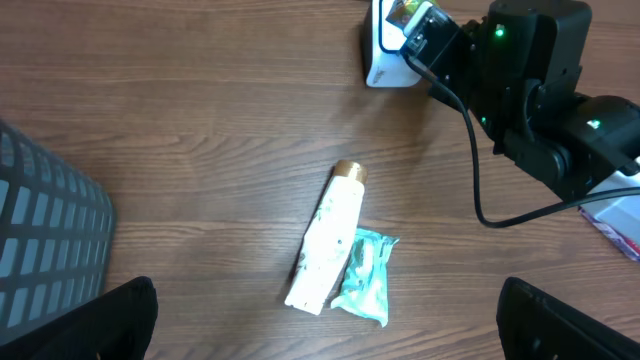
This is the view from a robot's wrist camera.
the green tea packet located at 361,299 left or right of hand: right
